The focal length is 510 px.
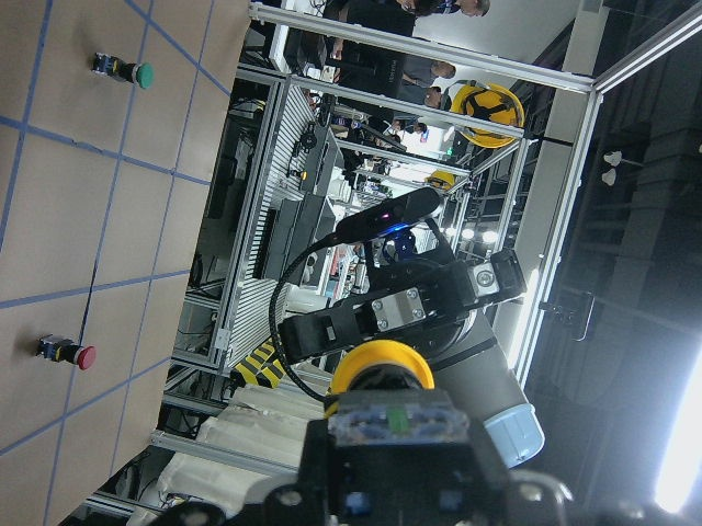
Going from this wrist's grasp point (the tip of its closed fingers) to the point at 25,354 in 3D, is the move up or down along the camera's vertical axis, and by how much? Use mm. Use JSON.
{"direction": "down", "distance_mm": 78}

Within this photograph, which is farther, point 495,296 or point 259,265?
point 259,265

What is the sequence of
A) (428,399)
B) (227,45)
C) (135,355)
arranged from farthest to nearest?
(227,45) → (135,355) → (428,399)

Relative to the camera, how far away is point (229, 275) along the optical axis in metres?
1.957

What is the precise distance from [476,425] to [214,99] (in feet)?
4.083

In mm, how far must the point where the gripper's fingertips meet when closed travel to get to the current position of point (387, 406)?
20

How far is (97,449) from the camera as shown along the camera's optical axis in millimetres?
1085

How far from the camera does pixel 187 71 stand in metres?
1.069

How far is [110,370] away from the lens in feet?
3.470

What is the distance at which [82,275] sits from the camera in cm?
87.0

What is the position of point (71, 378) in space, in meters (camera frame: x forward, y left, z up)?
(0.915, 0.508, -0.205)

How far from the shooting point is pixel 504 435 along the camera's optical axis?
1.425 ft

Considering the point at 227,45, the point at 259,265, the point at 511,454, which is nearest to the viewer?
the point at 511,454

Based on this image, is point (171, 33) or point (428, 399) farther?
point (171, 33)

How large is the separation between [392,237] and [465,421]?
237 millimetres

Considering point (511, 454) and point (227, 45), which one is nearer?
point (511, 454)

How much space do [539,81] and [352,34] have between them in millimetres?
508

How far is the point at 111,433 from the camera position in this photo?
1.138 m

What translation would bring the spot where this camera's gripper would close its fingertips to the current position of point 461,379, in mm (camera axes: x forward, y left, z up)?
(286, -82, -43)

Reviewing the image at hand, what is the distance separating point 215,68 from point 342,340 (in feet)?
3.591

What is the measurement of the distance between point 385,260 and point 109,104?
2.194ft

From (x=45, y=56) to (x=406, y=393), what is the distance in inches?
28.39

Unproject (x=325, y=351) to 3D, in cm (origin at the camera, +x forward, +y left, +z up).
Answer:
(29.3, 1.7, -5.0)

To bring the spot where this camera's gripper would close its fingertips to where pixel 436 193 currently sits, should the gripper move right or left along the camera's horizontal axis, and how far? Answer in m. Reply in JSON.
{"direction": "right", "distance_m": 0.047}

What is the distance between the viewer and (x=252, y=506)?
0.437 feet

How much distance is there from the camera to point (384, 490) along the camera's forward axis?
0.128 metres

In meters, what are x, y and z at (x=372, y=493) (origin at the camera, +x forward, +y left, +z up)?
(0.128, -0.005, -0.058)
